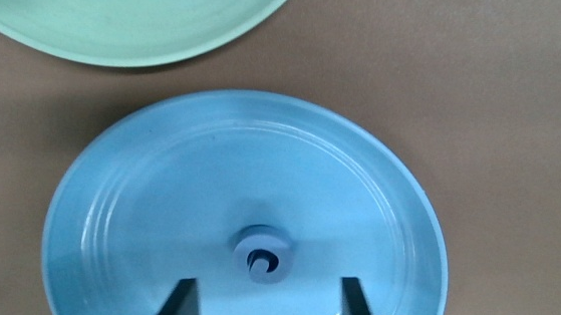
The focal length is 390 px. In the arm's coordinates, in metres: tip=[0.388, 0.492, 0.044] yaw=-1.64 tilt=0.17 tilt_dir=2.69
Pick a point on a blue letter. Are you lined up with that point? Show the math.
Blue letter: at (262, 255)
Going straight down, the gripper lands at: (276, 254)
Offset right in the image ≈ -0.007 m
Offset up in the image ≈ -0.001 m
Image right, in the arm's axes = (cos(yaw), sin(yaw)) = (cos(-1.64), sin(-1.64)) = (-0.069, -0.998)
Image up, in the arm's axes = (-sin(yaw), cos(yaw)) = (0.998, -0.069)
Move = offset right · image right + offset up · image up = -0.007 · (-0.069, -0.998) + (-0.001) · (0.998, -0.069) = (-0.001, 0.007) m
New position = tip + move = (0.388, 0.492) + (-0.001, 0.007) = (0.387, 0.499) m
Distance to move = √((-0.001)² + 0.007²) = 0.007 m
Lined up (within 0.02 m)? 0.007 < 0.02, so yes
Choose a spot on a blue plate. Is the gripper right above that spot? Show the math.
Blue plate: at (152, 201)
Going straight down, the gripper lands at: (276, 254)
Offset right in the image ≈ -0.062 m
Offset up in the image ≈ 0.027 m
Image right, in the arm's axes = (cos(yaw), sin(yaw)) = (cos(-1.64), sin(-1.64)) = (-0.069, -0.998)
Image up, in the arm's axes = (-sin(yaw), cos(yaw)) = (0.998, -0.069)
Move = offset right · image right + offset up · image up = -0.062 · (-0.069, -0.998) + 0.027 · (0.998, -0.069) = (0.031, 0.060) m
New position = tip + move = (0.388, 0.492) + (0.031, 0.060) = (0.419, 0.552) m
Distance to move = √(0.031² + 0.060²) = 0.068 m
Lined up (within 0.02 m)? 0.068 ≥ 0.02, so no
